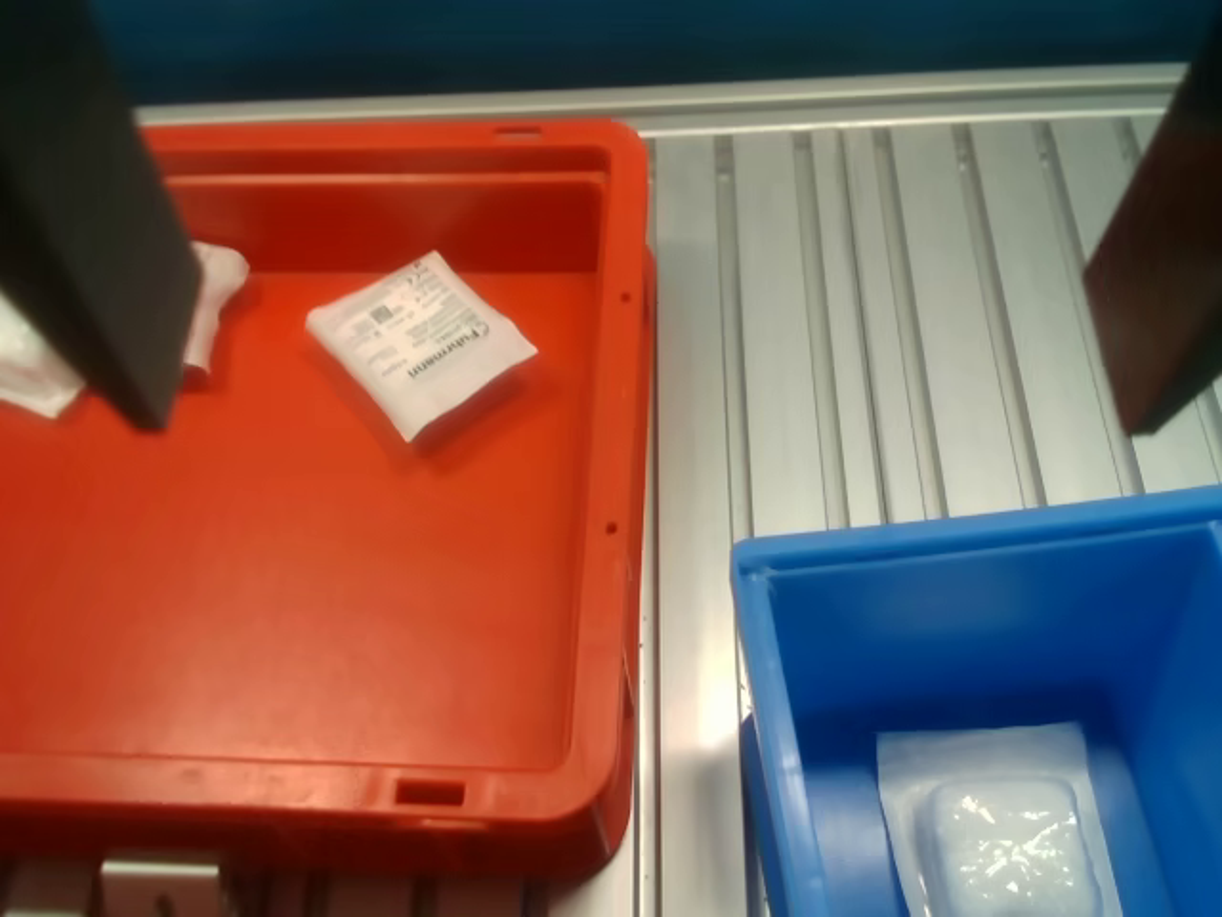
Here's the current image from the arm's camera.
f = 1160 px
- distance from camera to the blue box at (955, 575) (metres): 0.351
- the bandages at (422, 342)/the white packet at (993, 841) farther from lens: bandages
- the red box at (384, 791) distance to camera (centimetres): 35.8
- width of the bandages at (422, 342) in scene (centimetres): 6.6
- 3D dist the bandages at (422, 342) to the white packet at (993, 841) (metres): 0.301
